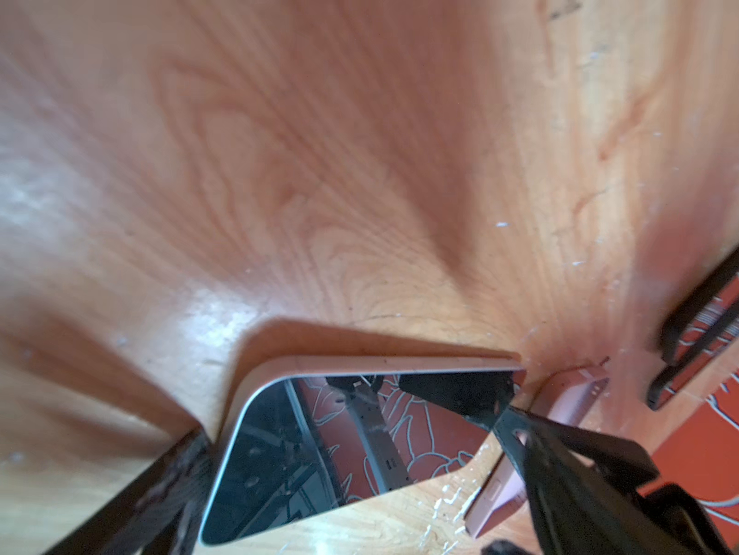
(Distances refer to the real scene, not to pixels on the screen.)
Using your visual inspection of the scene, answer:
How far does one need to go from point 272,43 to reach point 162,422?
92 mm

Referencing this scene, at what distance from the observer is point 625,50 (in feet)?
0.334

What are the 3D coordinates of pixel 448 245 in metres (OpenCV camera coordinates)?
(0.027, -0.010, 0.106)

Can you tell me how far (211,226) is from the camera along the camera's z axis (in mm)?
68

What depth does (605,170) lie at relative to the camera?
12.8cm

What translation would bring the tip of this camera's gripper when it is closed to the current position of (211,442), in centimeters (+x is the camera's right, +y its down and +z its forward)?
(-4.5, 0.0, 0.0)

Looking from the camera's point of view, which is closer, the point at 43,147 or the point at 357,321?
the point at 43,147

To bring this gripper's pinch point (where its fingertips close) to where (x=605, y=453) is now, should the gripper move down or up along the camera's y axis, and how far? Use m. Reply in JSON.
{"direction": "down", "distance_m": 0.037}

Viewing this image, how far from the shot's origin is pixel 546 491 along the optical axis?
0.085 meters

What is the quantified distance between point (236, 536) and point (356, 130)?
0.129 m

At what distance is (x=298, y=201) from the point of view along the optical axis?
0.075 m

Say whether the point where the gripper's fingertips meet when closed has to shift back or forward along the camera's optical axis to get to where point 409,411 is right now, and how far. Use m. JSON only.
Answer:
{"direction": "forward", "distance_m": 0.035}

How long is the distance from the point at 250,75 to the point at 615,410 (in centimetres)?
41.7

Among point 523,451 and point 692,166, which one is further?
point 692,166

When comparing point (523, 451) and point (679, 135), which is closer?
point (523, 451)

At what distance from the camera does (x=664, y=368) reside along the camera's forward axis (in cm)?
34.2

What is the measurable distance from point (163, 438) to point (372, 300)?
7.1cm

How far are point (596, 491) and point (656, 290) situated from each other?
0.702 ft

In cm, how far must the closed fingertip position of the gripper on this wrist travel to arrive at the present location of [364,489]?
6.0

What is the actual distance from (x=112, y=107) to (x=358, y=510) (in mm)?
184

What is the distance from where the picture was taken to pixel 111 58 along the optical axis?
0.161 feet

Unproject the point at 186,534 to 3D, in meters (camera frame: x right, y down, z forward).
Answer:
(-0.049, 0.064, 0.083)

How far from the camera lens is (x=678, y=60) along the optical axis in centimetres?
11.7

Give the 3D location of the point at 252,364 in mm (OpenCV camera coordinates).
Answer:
(-34, 24, 91)

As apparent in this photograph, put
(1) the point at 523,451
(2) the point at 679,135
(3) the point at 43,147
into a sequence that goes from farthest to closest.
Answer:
(2) the point at 679,135
(1) the point at 523,451
(3) the point at 43,147

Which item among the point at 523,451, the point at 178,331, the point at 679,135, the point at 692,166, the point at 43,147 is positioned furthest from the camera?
the point at 692,166

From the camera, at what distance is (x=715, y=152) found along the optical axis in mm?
166
